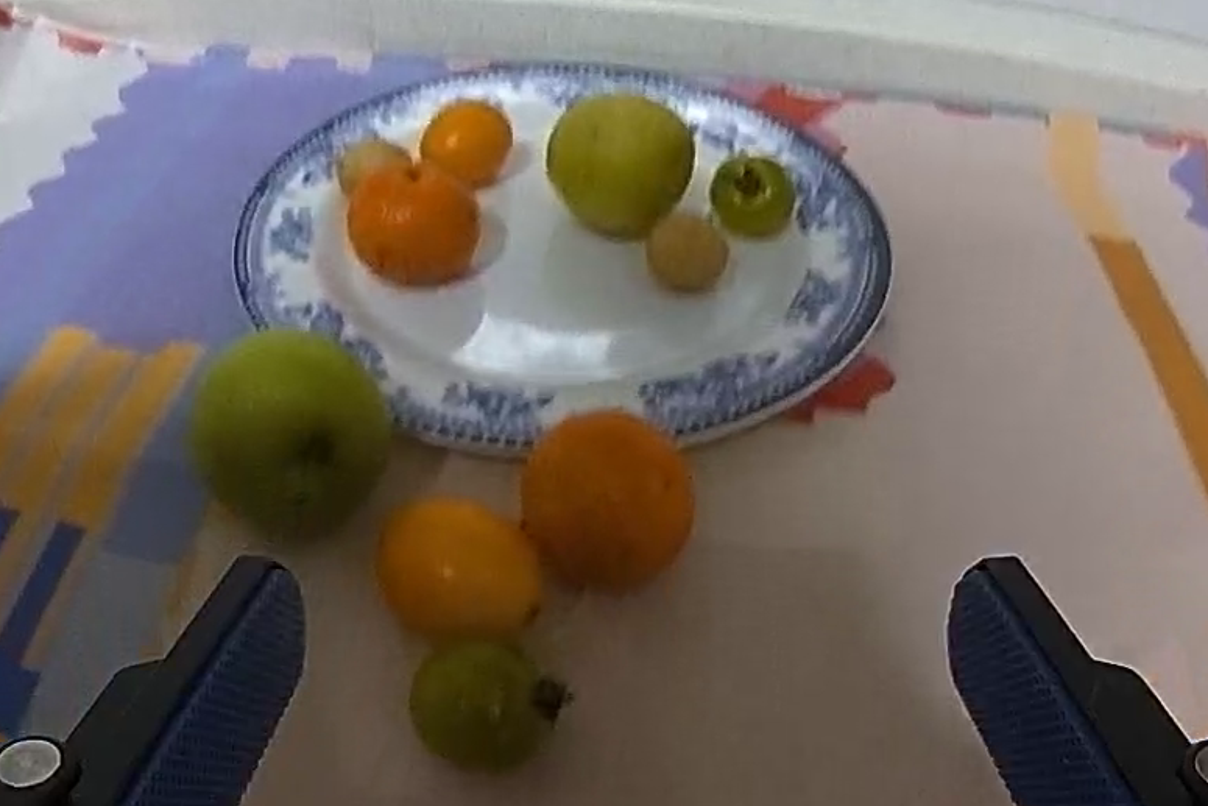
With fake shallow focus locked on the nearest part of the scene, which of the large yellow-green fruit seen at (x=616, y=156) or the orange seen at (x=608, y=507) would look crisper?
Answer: the orange
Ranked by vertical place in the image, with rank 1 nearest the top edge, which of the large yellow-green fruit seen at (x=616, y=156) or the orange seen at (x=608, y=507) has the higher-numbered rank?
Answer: the orange
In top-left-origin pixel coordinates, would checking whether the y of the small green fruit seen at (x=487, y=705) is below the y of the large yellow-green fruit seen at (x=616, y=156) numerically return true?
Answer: no
